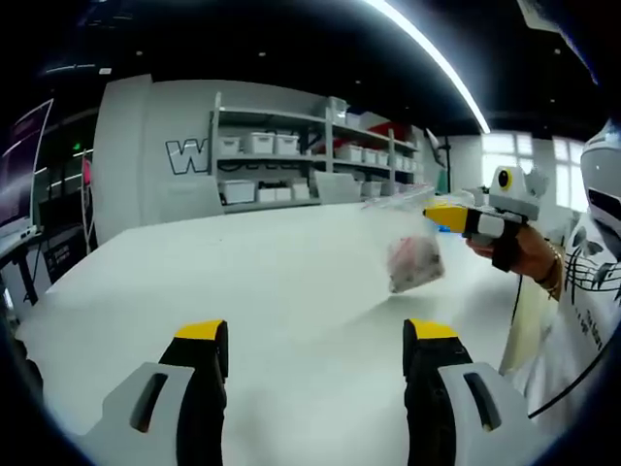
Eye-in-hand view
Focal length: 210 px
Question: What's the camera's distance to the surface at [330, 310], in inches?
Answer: 9.1in.

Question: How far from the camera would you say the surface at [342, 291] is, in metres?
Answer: It's about 0.272m away.

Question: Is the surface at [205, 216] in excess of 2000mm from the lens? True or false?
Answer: False.

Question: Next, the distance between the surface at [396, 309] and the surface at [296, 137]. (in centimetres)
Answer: 286.7cm or so.

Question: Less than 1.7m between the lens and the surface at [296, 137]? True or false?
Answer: False.

